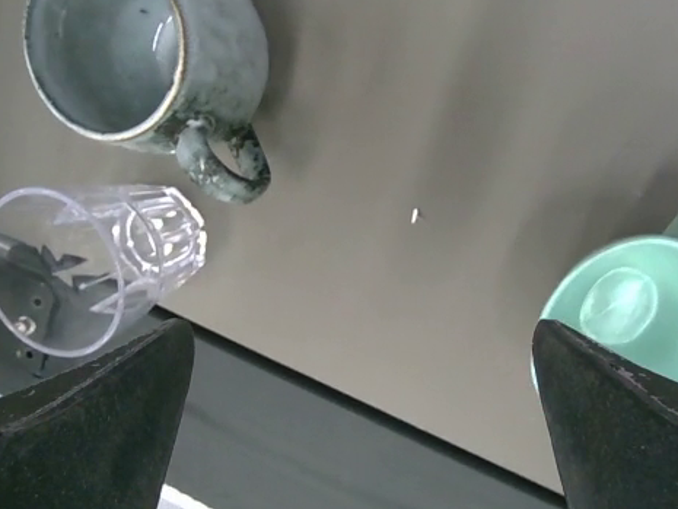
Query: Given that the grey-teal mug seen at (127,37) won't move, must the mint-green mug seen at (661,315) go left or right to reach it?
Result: left
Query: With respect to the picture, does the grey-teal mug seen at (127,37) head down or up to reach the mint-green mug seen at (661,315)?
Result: down
